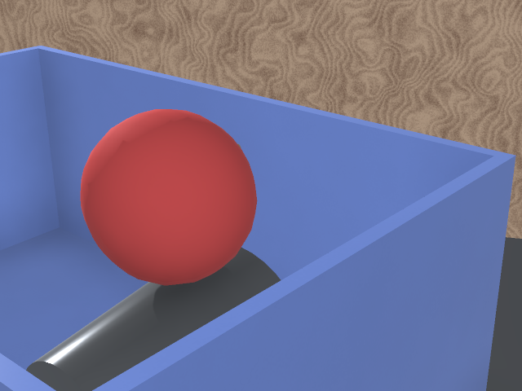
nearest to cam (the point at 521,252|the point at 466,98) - The point at 521,252
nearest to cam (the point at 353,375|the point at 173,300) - The point at 353,375
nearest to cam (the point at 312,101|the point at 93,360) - The point at 93,360
